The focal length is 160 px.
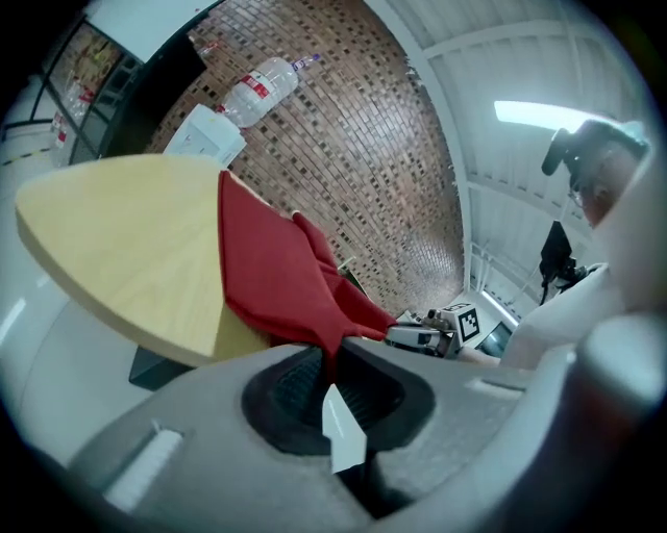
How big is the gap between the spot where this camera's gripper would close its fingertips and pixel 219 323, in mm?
114

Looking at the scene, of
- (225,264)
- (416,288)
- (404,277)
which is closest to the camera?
(225,264)

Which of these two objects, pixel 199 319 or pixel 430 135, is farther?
pixel 430 135

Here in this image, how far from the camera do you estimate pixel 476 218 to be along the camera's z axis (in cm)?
220.3

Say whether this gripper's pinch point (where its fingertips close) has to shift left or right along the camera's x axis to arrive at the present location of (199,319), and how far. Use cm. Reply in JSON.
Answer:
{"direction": "left", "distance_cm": 12.5}

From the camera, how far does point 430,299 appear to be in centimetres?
321.6

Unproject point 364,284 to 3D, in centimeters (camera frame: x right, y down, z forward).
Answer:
(41.4, 29.4, 209.6)

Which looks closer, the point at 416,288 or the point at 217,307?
the point at 217,307

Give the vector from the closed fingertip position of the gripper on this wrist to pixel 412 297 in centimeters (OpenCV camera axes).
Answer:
(149.5, 60.3, 269.3)

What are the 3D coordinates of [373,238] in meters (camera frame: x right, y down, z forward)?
(0.447, -0.270, 1.719)

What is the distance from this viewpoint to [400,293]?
2557 mm

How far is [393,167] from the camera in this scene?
1.310 metres

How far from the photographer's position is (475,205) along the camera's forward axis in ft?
6.703

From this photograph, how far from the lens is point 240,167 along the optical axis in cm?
95.1

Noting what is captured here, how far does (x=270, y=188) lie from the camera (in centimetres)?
111.6

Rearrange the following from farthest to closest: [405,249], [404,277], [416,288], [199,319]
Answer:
1. [416,288]
2. [404,277]
3. [405,249]
4. [199,319]

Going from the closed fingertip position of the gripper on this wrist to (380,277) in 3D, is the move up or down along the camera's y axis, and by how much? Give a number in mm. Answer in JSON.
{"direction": "down", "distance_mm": 148}

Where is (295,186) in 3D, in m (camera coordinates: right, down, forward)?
(-0.303, -0.609, 1.170)

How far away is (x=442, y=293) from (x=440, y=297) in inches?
5.95

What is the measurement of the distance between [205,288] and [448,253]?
3.179m

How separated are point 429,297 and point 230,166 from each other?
3.900 metres

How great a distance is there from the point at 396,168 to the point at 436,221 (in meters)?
1.036

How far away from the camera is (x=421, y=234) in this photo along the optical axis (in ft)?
6.366

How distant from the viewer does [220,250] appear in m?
0.188

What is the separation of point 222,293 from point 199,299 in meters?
0.028

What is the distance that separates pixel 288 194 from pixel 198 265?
119.7cm

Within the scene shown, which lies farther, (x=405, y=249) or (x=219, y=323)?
(x=405, y=249)
